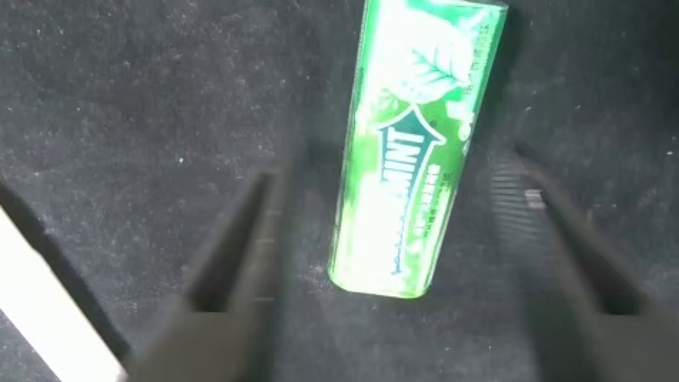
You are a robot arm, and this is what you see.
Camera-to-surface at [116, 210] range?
Approx. 14.6 cm

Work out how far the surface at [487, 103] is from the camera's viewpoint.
Approx. 11.6 cm

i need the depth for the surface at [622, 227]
Approx. 12.9 cm

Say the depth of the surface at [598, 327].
Approx. 8.5 cm

